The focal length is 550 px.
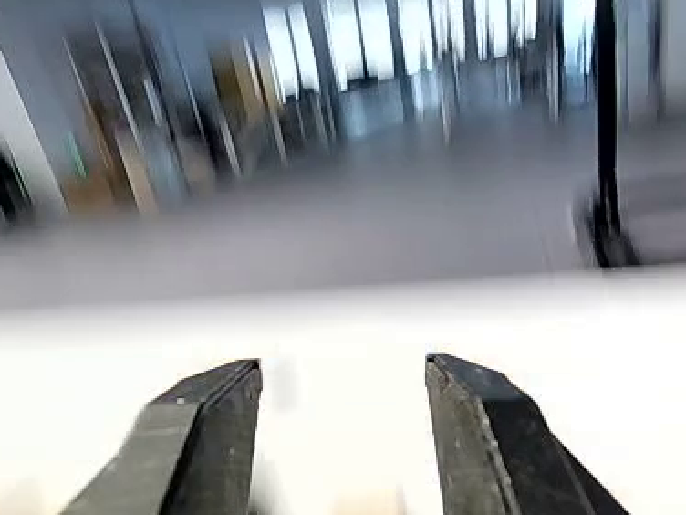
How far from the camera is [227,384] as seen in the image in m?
0.079

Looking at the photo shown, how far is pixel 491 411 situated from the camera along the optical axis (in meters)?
0.070

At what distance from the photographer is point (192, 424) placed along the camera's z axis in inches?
2.65

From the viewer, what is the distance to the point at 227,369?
87 millimetres

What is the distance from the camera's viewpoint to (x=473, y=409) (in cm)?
7.2

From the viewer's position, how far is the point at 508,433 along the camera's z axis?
0.067 metres

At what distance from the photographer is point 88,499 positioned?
0.058 metres

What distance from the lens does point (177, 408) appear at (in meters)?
0.071

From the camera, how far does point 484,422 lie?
0.225 ft
